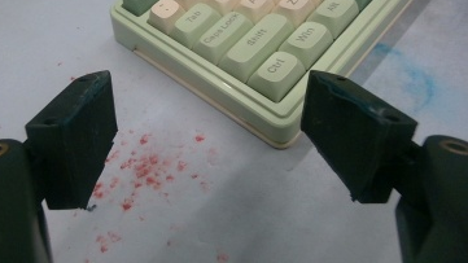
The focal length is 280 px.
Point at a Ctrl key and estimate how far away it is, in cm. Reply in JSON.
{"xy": [280, 71], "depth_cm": 12.7}
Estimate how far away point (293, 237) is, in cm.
11.6
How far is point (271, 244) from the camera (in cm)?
11.7
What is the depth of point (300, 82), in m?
0.130
